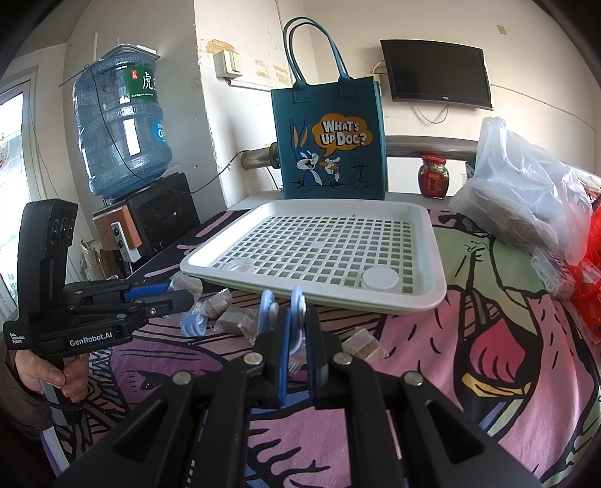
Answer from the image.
Between the light blue plastic clip at column 268, row 305 and the spot at column 457, row 391, what's the distance? Reply in plain English.
From the light blue plastic clip at column 268, row 305 to the spot at column 457, row 391 it is 15.4 cm.
Need depth of the light blue plastic clip at column 268, row 305 from the camera. Reply in plain English.
The light blue plastic clip at column 268, row 305 has a depth from the camera of 12.1 cm.
what's the gap in depth from the spot at column 303, row 225 to the spot at column 113, row 259
Reply in plain English.
Depth-wise, the spot at column 113, row 259 exceeds the spot at column 303, row 225 by 13.8 cm.
How far back from the spot at column 119, row 143 is the spot at column 162, row 211 along the optical axis? Reply in plain English.
The offset in depth of the spot at column 162, row 211 relative to the spot at column 119, row 143 is 13.8 cm.
Say the depth of the spot at column 457, row 391. Reply in plain English.
Seen from the camera, the spot at column 457, row 391 lies at a depth of 11.7 cm.
